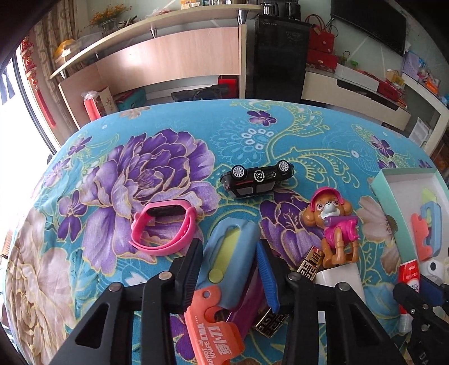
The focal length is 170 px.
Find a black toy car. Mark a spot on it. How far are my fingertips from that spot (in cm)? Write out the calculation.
Where the fingertips would meet: at (227, 242), depth ≈ 13.1 cm
Black toy car: at (242, 183), depth ≈ 14.9 cm
Forward = object depth − fingertip depth = 14.9 − 13.1 = 1.8 cm
Right of the fingertips ≈ 1.3 cm
Down from the fingertips ≈ -4.8 cm
Total distance = √(forward² + right² + down²) = √(1.8² + 1.3² + (-4.8)²) = 5.3 cm
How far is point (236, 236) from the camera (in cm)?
12.7
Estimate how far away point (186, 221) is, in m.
0.140
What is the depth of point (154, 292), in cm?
6.2
